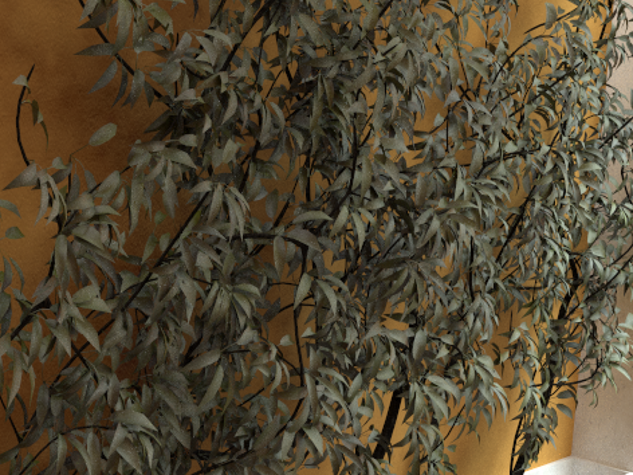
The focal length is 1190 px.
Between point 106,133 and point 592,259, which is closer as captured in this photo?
point 106,133

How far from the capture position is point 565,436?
13.9ft

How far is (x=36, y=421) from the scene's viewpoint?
2.00 metres

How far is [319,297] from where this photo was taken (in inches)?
91.7

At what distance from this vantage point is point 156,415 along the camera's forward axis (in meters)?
2.44

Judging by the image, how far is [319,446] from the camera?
7.28ft

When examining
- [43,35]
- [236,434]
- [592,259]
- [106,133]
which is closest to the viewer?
[106,133]

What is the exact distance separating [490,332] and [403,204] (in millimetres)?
725

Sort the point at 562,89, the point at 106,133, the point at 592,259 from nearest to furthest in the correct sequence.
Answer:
the point at 106,133, the point at 562,89, the point at 592,259

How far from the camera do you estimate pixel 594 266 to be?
11.8 ft

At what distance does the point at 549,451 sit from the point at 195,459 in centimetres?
187

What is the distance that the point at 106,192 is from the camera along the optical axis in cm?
187

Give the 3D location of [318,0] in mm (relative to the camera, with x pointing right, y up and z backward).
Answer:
(4, 484, -2403)

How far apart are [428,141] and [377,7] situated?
0.42m

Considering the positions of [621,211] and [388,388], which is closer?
[388,388]

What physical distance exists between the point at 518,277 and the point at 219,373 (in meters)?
1.91

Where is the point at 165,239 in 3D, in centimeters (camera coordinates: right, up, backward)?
(-27, 0, -211)

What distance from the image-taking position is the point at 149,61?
250cm

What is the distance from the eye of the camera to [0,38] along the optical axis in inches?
86.9

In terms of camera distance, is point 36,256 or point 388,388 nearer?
point 36,256

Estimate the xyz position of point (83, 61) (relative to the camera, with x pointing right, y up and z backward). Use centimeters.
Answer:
(-47, 35, -236)

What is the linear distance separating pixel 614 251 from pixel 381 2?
5.12 feet

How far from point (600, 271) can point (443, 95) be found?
0.87m
